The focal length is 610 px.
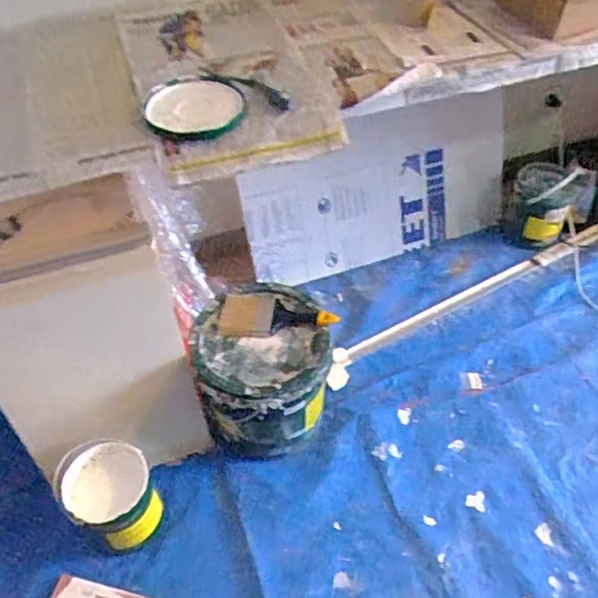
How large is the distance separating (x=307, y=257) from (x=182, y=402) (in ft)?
2.124

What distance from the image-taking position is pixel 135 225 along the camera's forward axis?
109.8 cm

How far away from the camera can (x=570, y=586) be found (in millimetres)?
1296

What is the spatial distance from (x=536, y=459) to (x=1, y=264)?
1.279 meters

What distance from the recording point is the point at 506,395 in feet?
5.354

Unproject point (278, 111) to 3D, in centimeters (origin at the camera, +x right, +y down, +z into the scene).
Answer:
(-3.4, -31.2, 101.1)

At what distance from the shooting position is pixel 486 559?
134.4cm

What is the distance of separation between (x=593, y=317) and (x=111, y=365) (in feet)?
4.489

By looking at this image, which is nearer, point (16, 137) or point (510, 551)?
point (16, 137)

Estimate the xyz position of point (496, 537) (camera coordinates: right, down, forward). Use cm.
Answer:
(44.6, 54.0, 137.8)

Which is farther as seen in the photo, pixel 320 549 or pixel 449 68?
pixel 320 549

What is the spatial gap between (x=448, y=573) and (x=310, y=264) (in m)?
0.956

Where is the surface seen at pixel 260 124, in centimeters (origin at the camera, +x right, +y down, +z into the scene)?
(-6.4, -29.2, 101.8)

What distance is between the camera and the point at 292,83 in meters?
1.119

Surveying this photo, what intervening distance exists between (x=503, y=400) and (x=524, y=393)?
0.210ft

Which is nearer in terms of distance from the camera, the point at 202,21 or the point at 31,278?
the point at 31,278

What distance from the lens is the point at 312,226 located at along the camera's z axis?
1824 mm

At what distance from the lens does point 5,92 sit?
1078 mm

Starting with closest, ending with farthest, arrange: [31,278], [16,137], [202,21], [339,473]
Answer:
[16,137] → [31,278] → [202,21] → [339,473]

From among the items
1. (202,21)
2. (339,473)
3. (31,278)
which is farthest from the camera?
(339,473)

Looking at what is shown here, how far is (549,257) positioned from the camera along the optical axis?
197.9 cm

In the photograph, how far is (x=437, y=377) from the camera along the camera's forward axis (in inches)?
65.87

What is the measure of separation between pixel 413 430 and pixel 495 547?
0.338 meters
